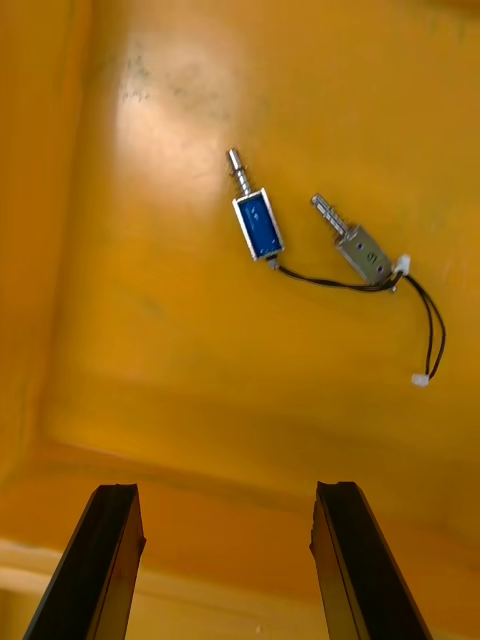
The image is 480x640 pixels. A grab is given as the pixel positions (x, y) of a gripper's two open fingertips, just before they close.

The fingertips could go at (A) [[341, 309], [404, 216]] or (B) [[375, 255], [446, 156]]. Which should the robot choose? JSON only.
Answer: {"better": "A", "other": "finger_hits_object"}

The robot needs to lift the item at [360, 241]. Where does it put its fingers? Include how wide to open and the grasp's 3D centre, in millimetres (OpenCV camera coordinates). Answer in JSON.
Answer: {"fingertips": [[329, 281], [379, 213]], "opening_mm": 41, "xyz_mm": [62, -31, 198]}

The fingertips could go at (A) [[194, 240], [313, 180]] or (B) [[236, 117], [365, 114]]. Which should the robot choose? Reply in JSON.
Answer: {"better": "A", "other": "misses"}

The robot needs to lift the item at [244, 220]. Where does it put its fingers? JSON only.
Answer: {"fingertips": [[222, 238], [294, 209]]}

